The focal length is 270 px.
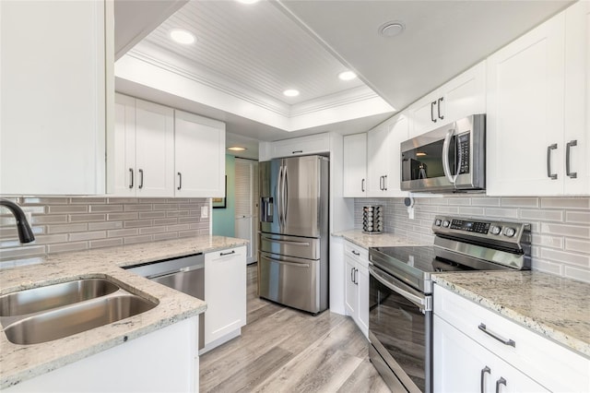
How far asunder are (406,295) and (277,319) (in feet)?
5.90

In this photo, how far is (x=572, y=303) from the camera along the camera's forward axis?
3.45 feet

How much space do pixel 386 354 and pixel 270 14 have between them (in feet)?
7.68

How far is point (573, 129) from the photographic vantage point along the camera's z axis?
109 cm

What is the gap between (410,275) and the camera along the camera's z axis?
1.62 metres

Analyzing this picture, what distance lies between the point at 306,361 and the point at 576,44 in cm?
250

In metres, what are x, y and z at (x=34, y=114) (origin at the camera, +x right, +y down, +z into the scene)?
(-0.64, -0.20, 0.66)

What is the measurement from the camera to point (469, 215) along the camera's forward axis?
6.62 feet

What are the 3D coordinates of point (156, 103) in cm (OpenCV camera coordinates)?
(-119, -80, 233)

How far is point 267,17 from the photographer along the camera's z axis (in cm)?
161

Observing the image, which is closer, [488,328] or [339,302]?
[488,328]

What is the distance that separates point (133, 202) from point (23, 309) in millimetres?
1297

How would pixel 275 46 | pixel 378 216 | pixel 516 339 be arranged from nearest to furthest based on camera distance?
pixel 516 339, pixel 275 46, pixel 378 216

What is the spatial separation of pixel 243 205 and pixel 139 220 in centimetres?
293

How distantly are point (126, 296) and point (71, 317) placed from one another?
0.64 feet

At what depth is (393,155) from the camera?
2.62m

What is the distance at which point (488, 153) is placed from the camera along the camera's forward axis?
4.92 feet

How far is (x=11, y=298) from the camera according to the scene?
47.6 inches

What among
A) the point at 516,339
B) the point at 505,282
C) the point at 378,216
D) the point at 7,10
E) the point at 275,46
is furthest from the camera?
the point at 378,216

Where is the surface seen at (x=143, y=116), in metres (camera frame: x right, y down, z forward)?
(-1.26, -0.66, 2.25)

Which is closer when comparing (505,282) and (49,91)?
(49,91)

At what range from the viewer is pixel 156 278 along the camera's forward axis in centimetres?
195

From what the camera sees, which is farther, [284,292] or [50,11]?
[284,292]
